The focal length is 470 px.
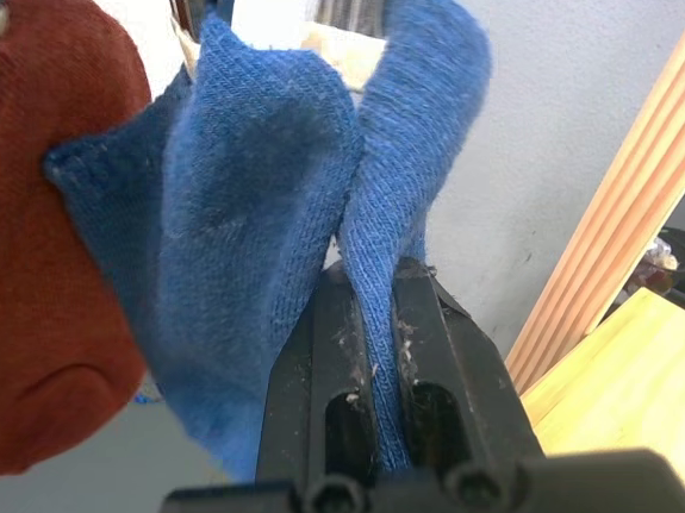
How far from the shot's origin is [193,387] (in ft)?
0.413

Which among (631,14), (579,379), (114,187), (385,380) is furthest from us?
(631,14)

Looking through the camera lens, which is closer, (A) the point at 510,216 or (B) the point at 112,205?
(B) the point at 112,205

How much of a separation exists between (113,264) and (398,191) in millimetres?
74

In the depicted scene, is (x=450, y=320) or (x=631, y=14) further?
(x=631, y=14)

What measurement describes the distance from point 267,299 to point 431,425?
0.042 metres

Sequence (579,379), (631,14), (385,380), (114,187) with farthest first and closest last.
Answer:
(631,14)
(579,379)
(114,187)
(385,380)

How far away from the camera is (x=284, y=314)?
8.7 centimetres

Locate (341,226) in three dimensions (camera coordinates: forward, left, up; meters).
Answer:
(0.082, 0.000, 0.005)

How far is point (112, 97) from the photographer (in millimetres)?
117

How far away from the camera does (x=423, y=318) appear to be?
71 mm

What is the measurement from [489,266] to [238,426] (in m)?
0.733

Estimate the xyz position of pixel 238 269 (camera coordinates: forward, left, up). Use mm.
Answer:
(94, 21, -3)

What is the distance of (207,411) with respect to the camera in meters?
0.129

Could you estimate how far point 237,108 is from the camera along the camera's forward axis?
2.89 inches

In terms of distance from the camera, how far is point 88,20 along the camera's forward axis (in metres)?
0.110

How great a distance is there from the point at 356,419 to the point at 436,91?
0.176 ft

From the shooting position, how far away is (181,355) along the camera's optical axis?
11.7 centimetres

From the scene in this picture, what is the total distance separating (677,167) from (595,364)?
15.7 centimetres

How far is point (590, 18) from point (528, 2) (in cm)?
7.6

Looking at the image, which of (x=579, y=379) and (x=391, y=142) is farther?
(x=579, y=379)

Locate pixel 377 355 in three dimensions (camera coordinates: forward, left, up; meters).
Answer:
(0.072, -0.005, -0.015)

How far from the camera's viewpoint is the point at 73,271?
0.417 ft
